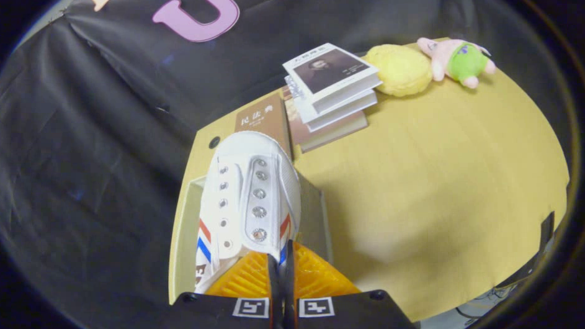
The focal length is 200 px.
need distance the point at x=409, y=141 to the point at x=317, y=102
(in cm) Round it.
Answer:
21
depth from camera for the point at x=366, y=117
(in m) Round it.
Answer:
0.45
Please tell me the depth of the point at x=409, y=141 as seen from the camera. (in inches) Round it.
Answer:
14
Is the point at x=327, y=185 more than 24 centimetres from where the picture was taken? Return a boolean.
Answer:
True
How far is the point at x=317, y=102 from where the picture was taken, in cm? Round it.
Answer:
38
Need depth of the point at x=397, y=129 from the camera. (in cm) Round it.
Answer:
39
